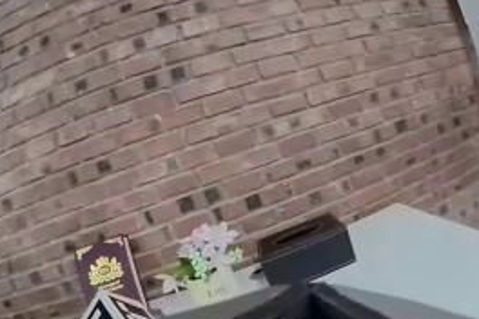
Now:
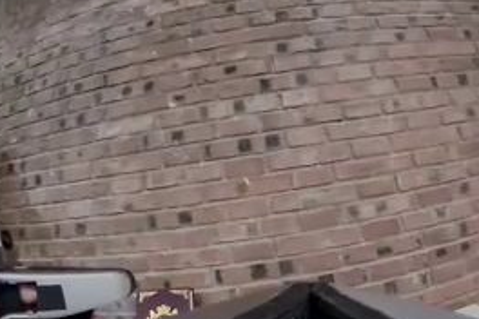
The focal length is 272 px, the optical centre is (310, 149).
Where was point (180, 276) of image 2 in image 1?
[111, 225]
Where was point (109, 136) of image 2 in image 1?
[14, 102]
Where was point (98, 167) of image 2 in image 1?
[10, 137]
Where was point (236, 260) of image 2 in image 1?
[162, 197]
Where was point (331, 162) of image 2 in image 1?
[239, 86]
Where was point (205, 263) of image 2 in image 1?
[133, 207]
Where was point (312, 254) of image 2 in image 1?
[235, 178]
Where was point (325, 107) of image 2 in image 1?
[227, 33]
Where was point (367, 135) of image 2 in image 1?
[272, 55]
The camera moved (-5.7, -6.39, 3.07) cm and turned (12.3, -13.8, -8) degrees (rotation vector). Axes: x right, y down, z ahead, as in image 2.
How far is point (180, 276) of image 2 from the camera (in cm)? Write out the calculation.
In image 1: (111, 225)
Lens distortion: too large to triangulate
Depth by eye ≈ 69.2 cm
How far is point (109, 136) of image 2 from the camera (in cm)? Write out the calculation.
In image 1: (14, 102)
Lens distortion: too large to triangulate
Depth by eye ≈ 75.0 cm
